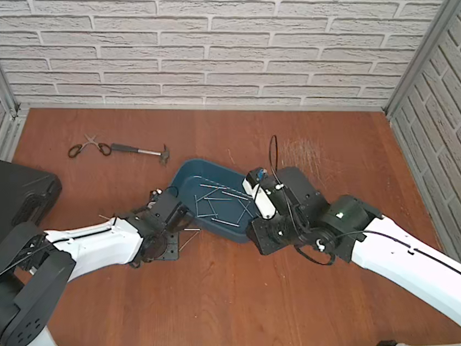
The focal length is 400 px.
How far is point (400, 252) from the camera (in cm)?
49.6
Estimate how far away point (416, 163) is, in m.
1.152
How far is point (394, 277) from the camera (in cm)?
50.6
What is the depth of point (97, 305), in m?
0.862
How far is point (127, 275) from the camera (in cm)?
89.9
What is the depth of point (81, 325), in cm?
83.4
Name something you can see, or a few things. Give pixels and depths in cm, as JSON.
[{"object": "small black-handled hammer", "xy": [164, 155], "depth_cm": 110.3}, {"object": "black plastic tool case", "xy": [6, 194], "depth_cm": 96.5}, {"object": "teal plastic storage box", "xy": [219, 199], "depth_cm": 102.2}, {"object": "black-handled scissors", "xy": [74, 151], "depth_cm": 112.0}]
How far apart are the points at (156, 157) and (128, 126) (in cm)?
15.5
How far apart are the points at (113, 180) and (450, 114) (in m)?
0.882
